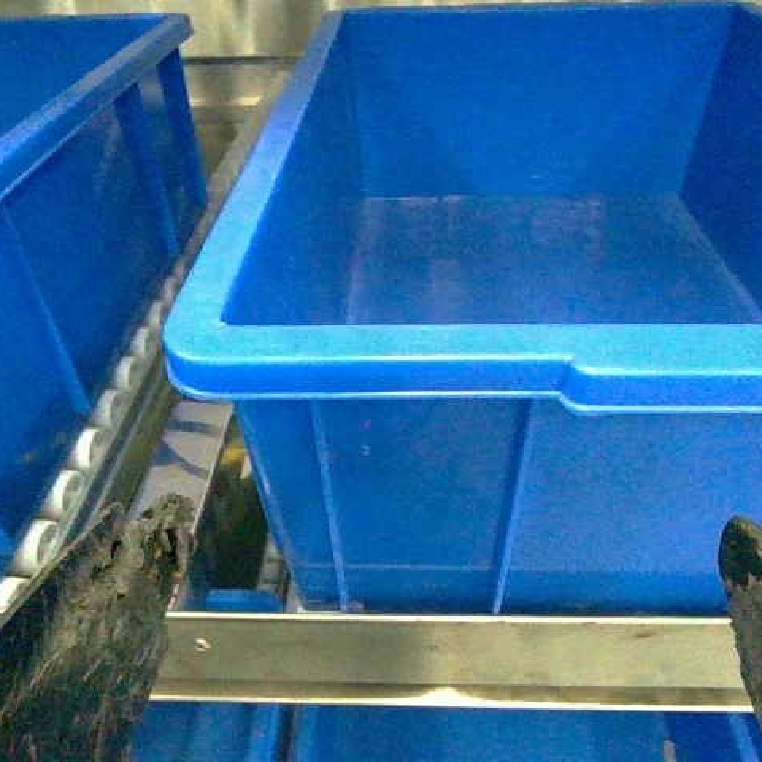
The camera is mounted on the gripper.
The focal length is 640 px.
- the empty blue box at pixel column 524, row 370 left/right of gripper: Right
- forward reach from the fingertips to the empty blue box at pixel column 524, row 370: 7.5 centimeters
